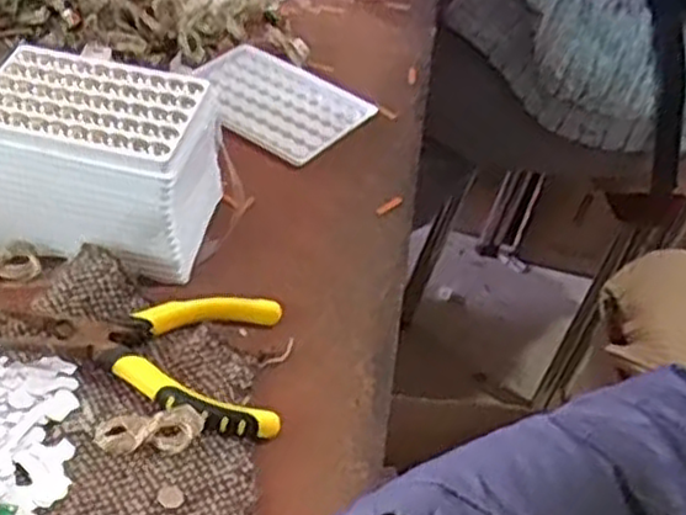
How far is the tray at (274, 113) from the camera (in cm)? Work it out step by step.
Edge pixels: (200, 66), (340, 139)
Physical size ≈ 11.5 cm
Size in the image = √((340 - 200)² + (139 - 66)²) = 158 px
Focal length ≈ 860 px
Depth = focal length · physical size / size in the image = 860 · 11.5 / 158 = 62.6 cm
